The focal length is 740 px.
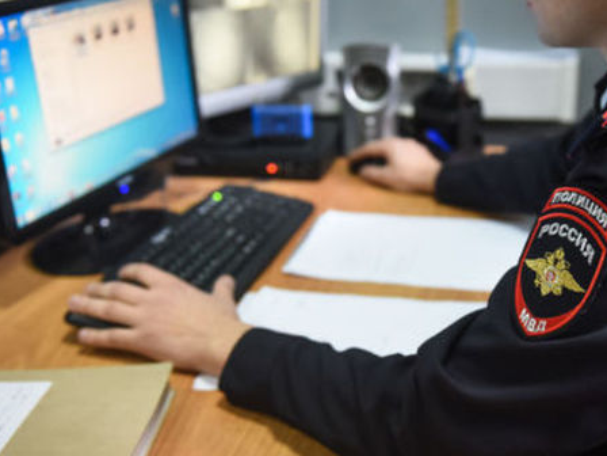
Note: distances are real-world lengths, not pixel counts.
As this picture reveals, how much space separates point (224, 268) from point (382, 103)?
2.15 feet

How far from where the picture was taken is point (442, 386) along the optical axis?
2.24 ft

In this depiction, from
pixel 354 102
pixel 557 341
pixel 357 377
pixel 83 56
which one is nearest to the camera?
pixel 557 341

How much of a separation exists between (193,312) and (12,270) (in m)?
0.40

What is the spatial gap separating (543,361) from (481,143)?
997mm

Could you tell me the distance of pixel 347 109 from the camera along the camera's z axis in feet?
5.25

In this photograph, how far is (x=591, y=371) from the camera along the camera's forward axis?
0.61 meters

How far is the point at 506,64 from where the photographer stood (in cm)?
170

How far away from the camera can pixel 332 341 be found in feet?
3.02

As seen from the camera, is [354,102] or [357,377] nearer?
[357,377]

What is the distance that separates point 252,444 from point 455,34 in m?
1.09

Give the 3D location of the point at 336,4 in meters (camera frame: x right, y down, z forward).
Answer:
(0.08, -0.53, 1.78)

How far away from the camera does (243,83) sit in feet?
5.18

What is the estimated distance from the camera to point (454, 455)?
2.24 feet

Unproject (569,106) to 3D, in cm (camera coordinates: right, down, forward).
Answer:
(62, -28, 171)

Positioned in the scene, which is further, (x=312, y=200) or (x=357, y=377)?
(x=312, y=200)

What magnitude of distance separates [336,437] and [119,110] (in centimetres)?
67

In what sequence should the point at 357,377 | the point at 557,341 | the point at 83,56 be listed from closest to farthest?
the point at 557,341 < the point at 357,377 < the point at 83,56

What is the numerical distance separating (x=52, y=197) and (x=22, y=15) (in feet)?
0.82

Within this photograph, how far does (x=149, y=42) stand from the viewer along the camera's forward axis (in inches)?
48.5

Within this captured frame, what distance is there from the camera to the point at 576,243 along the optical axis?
628 millimetres

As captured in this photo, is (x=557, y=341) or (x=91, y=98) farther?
(x=91, y=98)

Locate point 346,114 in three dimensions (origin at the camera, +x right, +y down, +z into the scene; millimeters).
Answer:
(93, -245, 1606)
